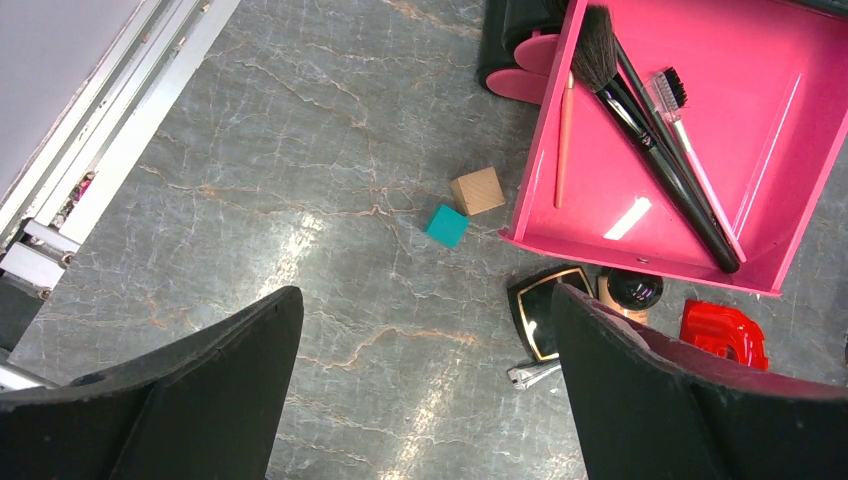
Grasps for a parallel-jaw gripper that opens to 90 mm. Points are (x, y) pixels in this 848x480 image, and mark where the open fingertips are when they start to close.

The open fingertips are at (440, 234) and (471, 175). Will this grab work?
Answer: No

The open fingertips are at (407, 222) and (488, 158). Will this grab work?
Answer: Yes

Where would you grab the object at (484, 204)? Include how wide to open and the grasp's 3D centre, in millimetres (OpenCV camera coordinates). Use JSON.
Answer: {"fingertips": [[434, 178], [477, 231]], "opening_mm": 54, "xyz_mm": [20, -29, 343]}

